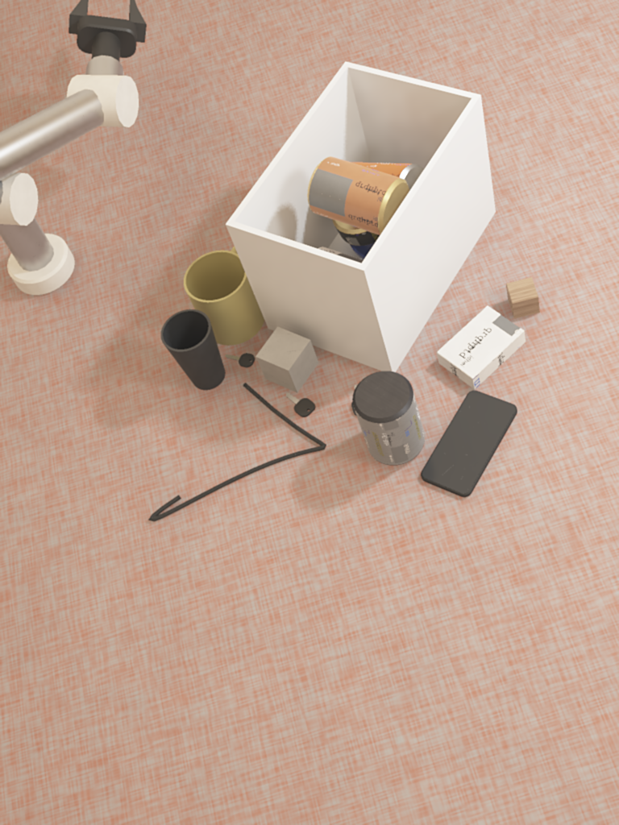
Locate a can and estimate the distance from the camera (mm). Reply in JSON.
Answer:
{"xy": [355, 194], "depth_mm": 1466}

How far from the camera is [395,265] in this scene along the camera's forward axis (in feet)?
4.811

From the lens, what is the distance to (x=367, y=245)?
1.693m

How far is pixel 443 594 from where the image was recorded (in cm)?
139.9

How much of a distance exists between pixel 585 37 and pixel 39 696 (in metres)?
1.244

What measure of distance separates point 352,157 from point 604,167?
35.5cm

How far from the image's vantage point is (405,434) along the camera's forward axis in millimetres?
1449

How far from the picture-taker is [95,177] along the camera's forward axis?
190.3 cm

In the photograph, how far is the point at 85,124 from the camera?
169.9 centimetres

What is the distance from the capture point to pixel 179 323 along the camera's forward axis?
5.201 feet

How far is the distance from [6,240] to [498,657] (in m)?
0.912

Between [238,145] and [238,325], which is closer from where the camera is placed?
[238,325]

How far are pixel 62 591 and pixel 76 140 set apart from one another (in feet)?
2.655

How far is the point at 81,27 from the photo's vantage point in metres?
1.813

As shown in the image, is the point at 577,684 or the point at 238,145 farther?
the point at 238,145

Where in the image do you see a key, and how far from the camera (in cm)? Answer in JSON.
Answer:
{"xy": [243, 359], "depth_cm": 164.1}

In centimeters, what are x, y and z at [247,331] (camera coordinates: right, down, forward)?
(-8.5, -11.1, 164.9)

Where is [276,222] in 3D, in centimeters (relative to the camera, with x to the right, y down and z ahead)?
(-4.4, -24.8, 157.0)

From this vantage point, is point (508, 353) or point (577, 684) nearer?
point (577, 684)
